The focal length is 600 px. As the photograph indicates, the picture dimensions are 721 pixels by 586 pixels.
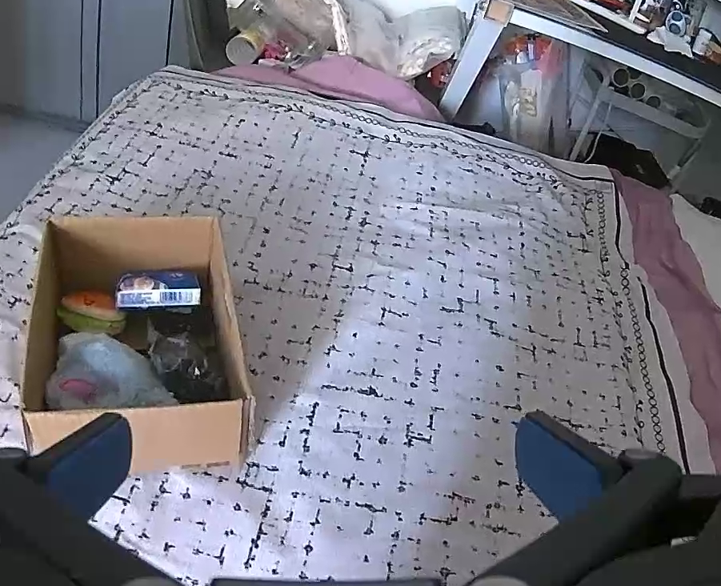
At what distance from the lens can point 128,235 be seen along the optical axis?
1.619ft

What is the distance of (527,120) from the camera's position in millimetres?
1238

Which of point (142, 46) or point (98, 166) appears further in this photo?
point (142, 46)

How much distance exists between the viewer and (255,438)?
0.476 meters

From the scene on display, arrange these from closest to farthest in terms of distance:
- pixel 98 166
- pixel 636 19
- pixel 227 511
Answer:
1. pixel 227 511
2. pixel 98 166
3. pixel 636 19

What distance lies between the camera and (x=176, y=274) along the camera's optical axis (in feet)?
1.698

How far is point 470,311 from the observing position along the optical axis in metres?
0.621

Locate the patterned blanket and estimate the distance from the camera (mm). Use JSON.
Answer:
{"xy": [413, 262], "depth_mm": 659}

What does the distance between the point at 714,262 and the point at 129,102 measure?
3.097 feet

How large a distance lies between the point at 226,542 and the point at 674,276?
68.2 centimetres

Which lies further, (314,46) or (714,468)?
(314,46)

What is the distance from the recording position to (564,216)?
81.2cm

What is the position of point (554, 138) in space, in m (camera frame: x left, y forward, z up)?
(-0.439, 1.264, 0.345)

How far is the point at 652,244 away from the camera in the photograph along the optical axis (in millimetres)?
822

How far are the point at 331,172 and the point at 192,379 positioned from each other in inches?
16.27

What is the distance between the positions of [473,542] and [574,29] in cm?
78.9

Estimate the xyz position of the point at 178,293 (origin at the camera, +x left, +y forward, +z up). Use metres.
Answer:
(0.155, 0.493, -0.001)

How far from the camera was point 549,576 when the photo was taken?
64 millimetres

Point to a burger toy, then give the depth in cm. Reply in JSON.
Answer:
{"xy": [90, 310], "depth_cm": 46.8}

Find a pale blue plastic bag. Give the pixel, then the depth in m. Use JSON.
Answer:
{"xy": [105, 373], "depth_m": 0.401}
